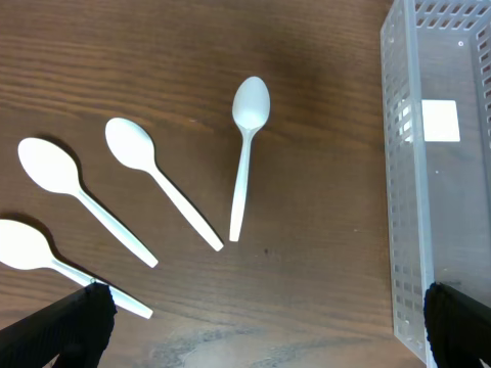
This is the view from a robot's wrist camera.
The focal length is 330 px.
Distance from the claw tips to the white container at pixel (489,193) is estimated at 0.329 metres.
Along the tool axis, the white plastic spoon at pixel (127,138) sits beyond the tool tip by 0.240 metres.
Relative to the end effector, the white plastic spoon at pixel (127,138) falls on the left.
